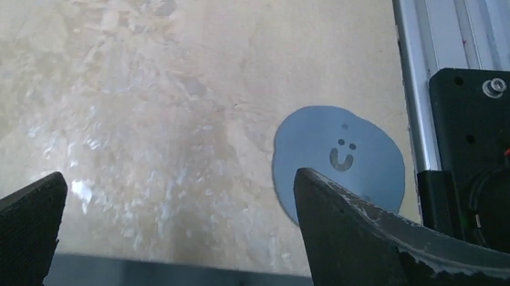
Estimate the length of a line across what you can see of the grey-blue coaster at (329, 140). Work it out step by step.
True size ~ 8.3 cm
Edge pixels: (271, 169), (400, 153)
Size in pixels = sqrt((400 - 271)**2 + (169 - 153)**2) = 130 px
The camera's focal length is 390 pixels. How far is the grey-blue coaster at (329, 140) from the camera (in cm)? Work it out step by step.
Distance = focal length * true size / size in pixels = 390 * 8.3 / 130 = 24.9 cm
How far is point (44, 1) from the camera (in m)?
0.290
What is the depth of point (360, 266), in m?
0.088
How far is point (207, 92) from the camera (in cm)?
26.3
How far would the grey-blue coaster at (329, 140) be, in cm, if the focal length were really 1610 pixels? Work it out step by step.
Distance = focal length * true size / size in pixels = 1610 * 8.3 / 130 = 102.8 cm
